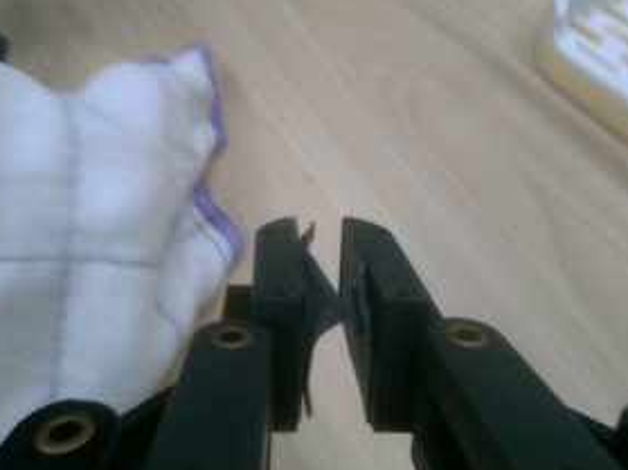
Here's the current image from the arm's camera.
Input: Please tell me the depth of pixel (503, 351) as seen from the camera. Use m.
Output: 0.067
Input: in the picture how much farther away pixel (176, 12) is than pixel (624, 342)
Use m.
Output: 0.096
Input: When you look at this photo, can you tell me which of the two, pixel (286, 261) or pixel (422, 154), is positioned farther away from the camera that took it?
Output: pixel (422, 154)
